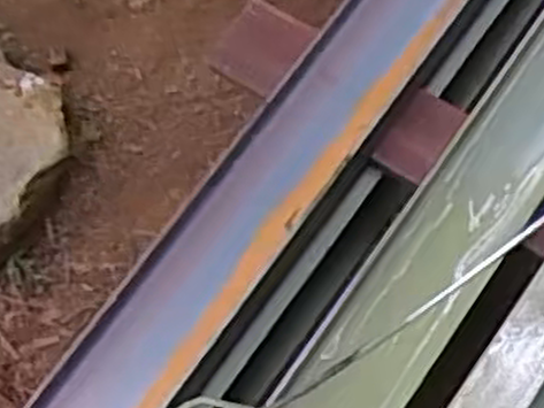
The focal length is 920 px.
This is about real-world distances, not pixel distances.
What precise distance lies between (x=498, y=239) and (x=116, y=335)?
0.35 meters

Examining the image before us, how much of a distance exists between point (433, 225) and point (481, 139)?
0.09m

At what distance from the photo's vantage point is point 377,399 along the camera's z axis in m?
0.78

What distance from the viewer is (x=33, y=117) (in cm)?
114.7

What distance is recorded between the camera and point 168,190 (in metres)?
1.20

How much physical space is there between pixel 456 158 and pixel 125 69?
56.7 centimetres

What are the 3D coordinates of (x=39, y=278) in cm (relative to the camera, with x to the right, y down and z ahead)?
(-27.3, 9.1, 115.6)

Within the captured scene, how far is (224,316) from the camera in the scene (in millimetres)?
832

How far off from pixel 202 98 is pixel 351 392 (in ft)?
1.81

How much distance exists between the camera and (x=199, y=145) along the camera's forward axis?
1.22m

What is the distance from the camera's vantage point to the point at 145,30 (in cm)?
126.4

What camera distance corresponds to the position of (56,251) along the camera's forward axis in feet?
3.81

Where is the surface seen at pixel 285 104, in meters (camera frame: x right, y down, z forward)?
(0.015, -0.094, 0.884)

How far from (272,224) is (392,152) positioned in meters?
0.14

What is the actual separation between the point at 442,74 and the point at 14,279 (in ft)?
1.88

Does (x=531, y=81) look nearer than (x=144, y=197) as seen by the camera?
Yes

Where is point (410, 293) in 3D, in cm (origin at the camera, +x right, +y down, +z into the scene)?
(12.3, 8.0, 81.5)

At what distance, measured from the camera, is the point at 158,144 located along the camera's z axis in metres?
1.22

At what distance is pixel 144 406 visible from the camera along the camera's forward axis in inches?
32.22
